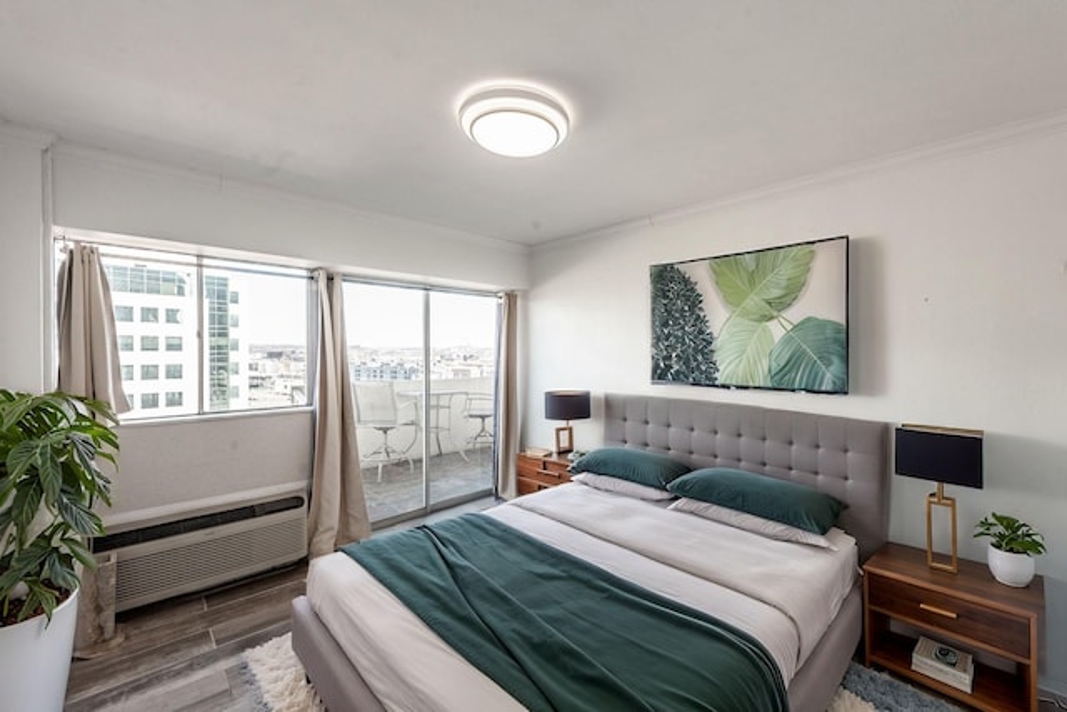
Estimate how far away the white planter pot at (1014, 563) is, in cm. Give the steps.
Opposite edges: (987, 560), (1035, 573)
Actual span: about 21.7 cm
Span in pixels = sqrt((1035 - 987)^2 + (573 - 560)^2) = 50 px
Focal length: about 450 px
Depth = focal length * actual span / span in pixels = 450 * 21.7 / 50 = 195.3 cm
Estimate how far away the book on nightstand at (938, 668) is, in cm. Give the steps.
Opposite edges: (912, 651), (973, 676)
Actual span: about 29.7 cm
Span in pixels = sqrt((973 - 912)^2 + (676 - 651)^2) = 66 px
Depth = focal length * actual span / span in pixels = 450 * 29.7 / 66 = 202.5 cm
